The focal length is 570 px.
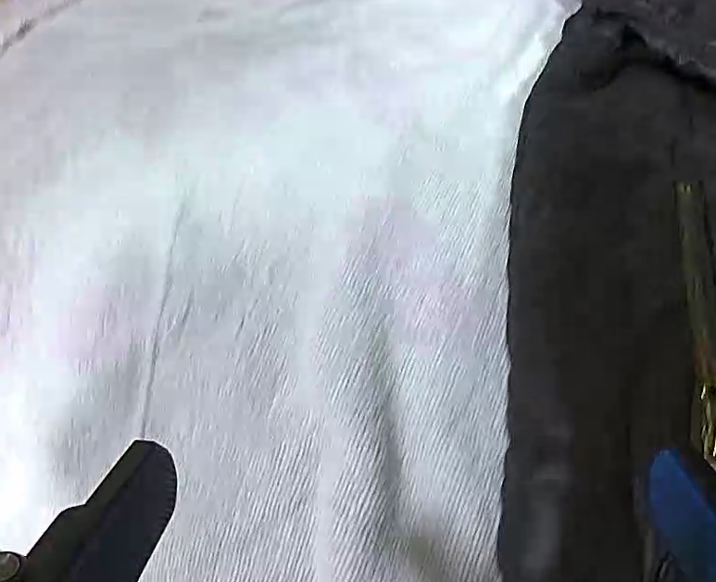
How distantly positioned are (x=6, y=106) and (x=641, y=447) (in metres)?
0.34

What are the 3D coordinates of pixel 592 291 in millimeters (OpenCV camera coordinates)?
(81, 0, 185)

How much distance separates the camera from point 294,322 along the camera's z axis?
0.20m

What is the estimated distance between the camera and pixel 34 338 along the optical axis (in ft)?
0.65

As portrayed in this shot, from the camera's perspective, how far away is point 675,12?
28.8 centimetres

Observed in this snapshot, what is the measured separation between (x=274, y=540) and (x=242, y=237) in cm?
11.3

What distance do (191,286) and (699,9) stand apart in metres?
0.35

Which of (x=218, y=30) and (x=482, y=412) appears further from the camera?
(x=218, y=30)

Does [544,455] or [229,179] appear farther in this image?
[229,179]

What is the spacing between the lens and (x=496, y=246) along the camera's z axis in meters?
0.22

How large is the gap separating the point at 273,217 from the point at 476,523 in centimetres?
13.7

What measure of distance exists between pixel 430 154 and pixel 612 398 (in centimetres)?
13.6

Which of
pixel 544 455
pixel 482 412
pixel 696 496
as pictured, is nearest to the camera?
pixel 696 496

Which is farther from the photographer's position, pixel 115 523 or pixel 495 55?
pixel 495 55

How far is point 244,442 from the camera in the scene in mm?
180

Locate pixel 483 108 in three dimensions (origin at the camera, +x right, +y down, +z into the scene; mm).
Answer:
(61, -90, 267)

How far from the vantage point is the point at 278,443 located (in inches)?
7.08

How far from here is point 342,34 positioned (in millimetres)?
305

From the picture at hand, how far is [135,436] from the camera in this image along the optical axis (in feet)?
0.59

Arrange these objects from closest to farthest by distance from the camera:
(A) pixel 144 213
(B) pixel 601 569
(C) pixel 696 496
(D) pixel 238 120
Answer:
(C) pixel 696 496 → (B) pixel 601 569 → (A) pixel 144 213 → (D) pixel 238 120

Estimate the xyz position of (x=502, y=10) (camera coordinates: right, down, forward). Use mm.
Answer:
(91, -184, 332)

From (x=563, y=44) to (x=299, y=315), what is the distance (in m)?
0.21

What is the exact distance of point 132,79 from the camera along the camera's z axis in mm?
277
